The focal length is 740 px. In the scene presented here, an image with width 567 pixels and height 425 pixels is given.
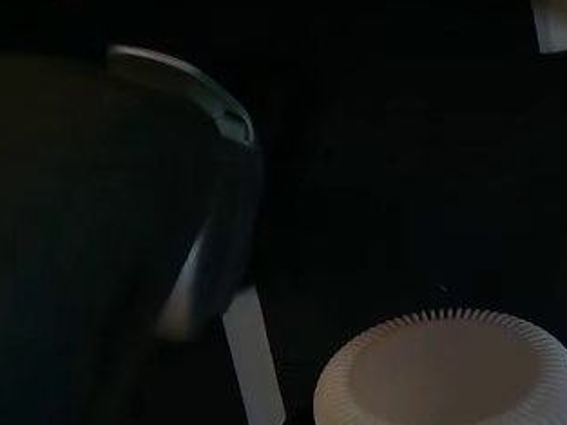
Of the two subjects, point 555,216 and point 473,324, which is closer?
point 473,324

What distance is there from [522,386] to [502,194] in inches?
22.26

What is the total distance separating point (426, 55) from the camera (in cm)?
60.4

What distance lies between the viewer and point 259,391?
0.605 m

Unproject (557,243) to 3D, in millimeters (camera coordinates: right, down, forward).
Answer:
(237, 26, 612)

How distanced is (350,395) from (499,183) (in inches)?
22.32

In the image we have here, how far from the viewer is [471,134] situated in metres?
0.608

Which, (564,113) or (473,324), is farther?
(564,113)

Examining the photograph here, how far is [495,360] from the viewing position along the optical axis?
73 mm

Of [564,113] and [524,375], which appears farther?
[564,113]

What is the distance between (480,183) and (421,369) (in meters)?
0.558

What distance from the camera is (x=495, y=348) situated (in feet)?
0.246

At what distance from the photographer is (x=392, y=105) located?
1.980 ft

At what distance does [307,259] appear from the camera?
23.72 inches

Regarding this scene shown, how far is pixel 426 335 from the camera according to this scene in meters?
0.079

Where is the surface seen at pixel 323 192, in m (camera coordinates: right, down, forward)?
(0.032, -0.015, 0.600)

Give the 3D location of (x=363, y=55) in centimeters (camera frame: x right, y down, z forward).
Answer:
(6.4, -12.5, 59.9)

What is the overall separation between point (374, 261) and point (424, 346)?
0.534 m

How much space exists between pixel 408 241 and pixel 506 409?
1.799 ft

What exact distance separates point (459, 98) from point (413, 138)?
2.00 inches

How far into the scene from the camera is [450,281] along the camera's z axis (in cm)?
60.9
